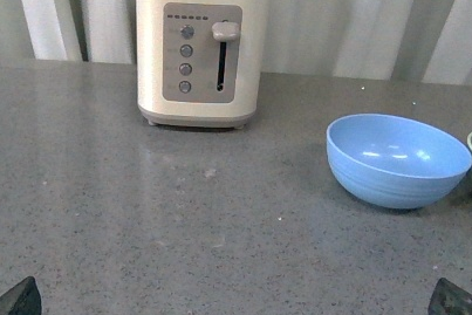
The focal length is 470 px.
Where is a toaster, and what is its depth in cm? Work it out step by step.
Location: (202, 1)
Opposite edges: (137, 36), (263, 42)
Size in pixels = √((263 - 137)² + (42 - 36)²) = 126 px
Actual size ≈ 14.2 cm
Distance = focal length × actual size / size in pixels = 470 × 14.2 / 126 = 53.0 cm
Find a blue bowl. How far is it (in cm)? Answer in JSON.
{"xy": [376, 149], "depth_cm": 50.6}
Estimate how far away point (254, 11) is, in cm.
49.4
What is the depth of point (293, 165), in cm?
51.8
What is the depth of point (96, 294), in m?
0.344
